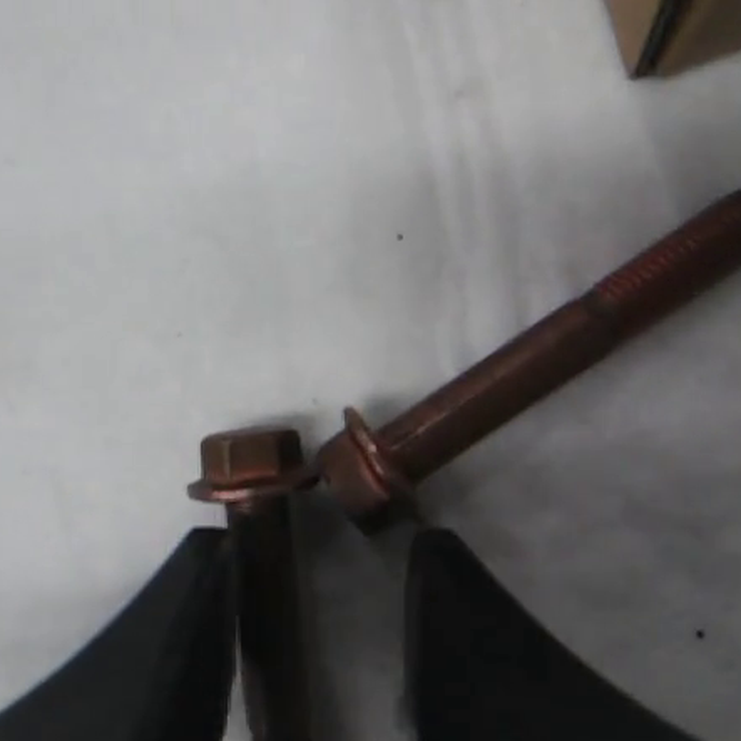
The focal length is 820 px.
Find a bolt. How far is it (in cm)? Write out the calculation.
Pixel: (370, 469)
Edge pixels: (336, 495), (739, 191)
Size in pixels = sqrt((739 - 336)^2 + (495 - 191)^2) = 505 px
True size: about 7.2 cm
Distance from the camera = focal length * true size / size in pixels = 820 * 7.2 / 505 = 11.7 cm
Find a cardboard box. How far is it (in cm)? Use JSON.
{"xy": [668, 37], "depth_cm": 11.3}
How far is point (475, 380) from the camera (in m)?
0.120
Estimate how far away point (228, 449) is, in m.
0.123
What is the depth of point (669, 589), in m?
0.123
